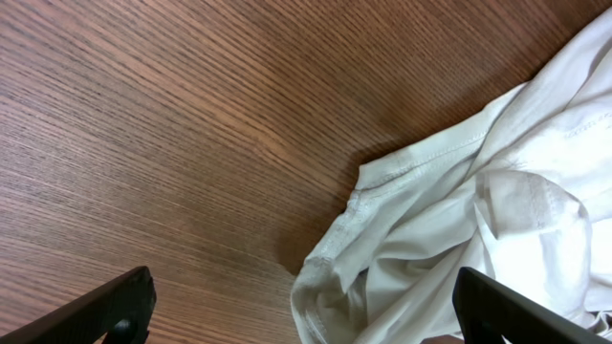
| closer one (the point at (207, 91), the point at (442, 298)) | point at (207, 91) |
| range the point at (442, 298) to the point at (207, 91) (centimetres) | 15 |
| the point at (54, 170) observed depth (centimetres) | 14 |
| closer one (the point at (573, 269), the point at (81, 75)) | point at (81, 75) |
| the point at (178, 25) distance from lens (centimetres) | 12 |
| the point at (410, 115) distance from viewpoint (centimetres) | 16 |
